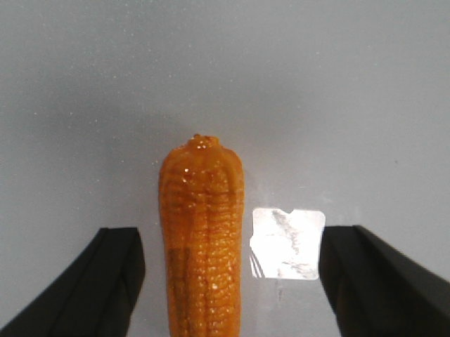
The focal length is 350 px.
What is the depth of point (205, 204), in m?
0.164
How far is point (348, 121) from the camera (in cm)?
20.3
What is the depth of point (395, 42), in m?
0.199
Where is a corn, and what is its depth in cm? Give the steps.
Pixel: (200, 175)
Endpoints: (163, 235), (240, 235)
Span in pixels = 240 − 163 = 77 px
Physical span ≈ 3.9 cm
Depth = focal length × physical span ÷ span in pixels = 350 × 3.9 ÷ 77 = 17.7 cm
